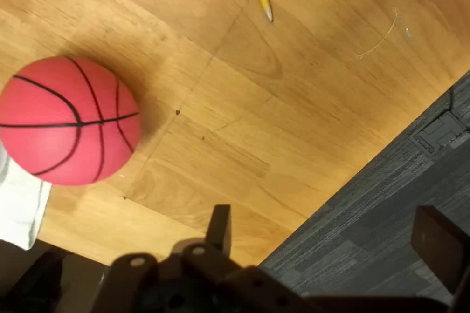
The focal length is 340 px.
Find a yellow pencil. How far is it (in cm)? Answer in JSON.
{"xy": [268, 13], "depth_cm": 32.6}
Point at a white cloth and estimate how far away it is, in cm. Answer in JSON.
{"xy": [3, 214], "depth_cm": 45.7}
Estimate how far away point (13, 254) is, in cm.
82.0
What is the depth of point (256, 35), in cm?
34.2
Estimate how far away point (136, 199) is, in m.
0.46
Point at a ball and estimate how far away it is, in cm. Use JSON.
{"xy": [67, 118], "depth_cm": 29.0}
